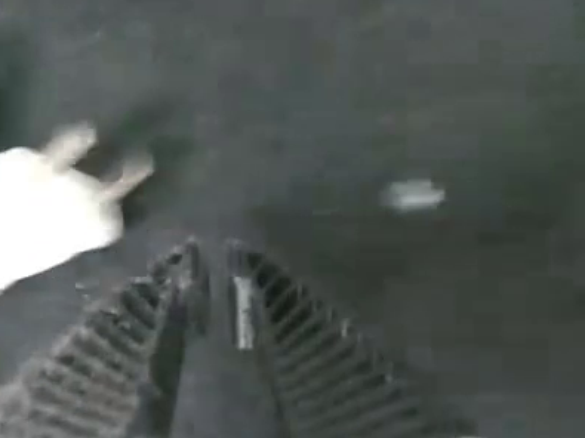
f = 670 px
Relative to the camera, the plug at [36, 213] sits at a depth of 13 cm.
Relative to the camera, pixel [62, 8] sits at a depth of 12 cm.
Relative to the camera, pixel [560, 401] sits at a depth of 14 cm.
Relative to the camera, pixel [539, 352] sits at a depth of 14 cm.
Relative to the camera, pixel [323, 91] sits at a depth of 13 cm.
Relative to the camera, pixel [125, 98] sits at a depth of 13 cm.
